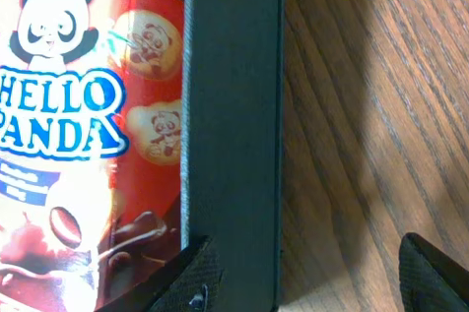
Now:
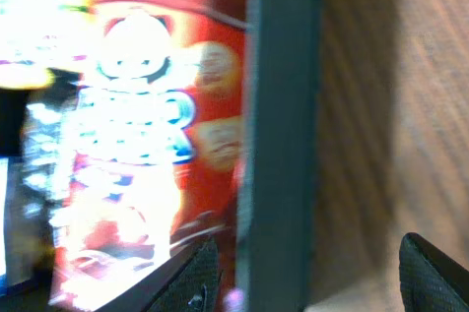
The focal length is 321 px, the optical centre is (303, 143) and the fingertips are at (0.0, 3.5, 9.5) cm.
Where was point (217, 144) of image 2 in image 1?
[155, 133]
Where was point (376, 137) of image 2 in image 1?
[347, 123]
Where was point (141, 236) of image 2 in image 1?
[72, 243]
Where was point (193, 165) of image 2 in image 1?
[124, 160]
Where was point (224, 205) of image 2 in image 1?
[167, 204]
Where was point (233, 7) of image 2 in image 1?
out of view
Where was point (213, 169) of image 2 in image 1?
[151, 163]
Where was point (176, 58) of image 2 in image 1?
[100, 31]
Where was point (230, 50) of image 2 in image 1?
[166, 22]
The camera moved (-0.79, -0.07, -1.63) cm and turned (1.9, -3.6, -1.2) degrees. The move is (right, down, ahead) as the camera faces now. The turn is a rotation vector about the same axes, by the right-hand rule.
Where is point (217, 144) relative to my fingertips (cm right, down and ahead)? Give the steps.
Same point in image 1: (155, 133)
Lens distortion: small
Without the rotation = (155, 133) rotated by (-1.9, 3.6, 1.2) degrees = (179, 141)
Parallax in x = 179 - 217 = -38 px
Pixels from centre = 179 - 303 = -124 px
Depth = (focal length × move right - pixels from centre × move ahead) / parallax = (321 × (-0.79) - (-124) × (-1.63)) / (-38) = (-253.59 - 202.12) / (-38) = -455.71 / (-38) = 12.0 cm
Right of the camera = (x - centre x) × depth / focal length = (217 - 303) × 12.0 / 321 = -3.2 cm
Down from the camera = (y - centre y) × depth / focal length = (144 - 143) × 12.0 / 321 = 0.0 cm
Offset = (right, down, depth) - fingertips = (-3.2, 0.0, 12.0) - (0.0, 3.5, 9.5) = (-3.2, -3.5, 2.5) cm
Would closing now pinch that exact spot? no
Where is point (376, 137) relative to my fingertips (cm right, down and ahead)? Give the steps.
Same point in image 1: (347, 123)
Lens distortion: small
Without the rotation = (347, 123) rotated by (-1.9, 3.6, 1.2) degrees = (368, 135)
Parallax in x = 368 - 376 = -8 px, too small to triangulate
Estimated depth ≈ 17.2 cm
Right of the camera = (x - centre x) × depth / focal length = (376 - 303) × 17.2 / 321 = 3.9 cm
Down from the camera = (y - centre y) × depth / focal length = (137 - 143) × 17.2 / 321 = -0.3 cm
Offset = (right, down, depth) - fingertips = (3.9, -0.3, 17.2) - (0.0, 3.5, 9.5) = (3.9, -3.8, 7.7) cm
Would closing now pinch that exact spot? no
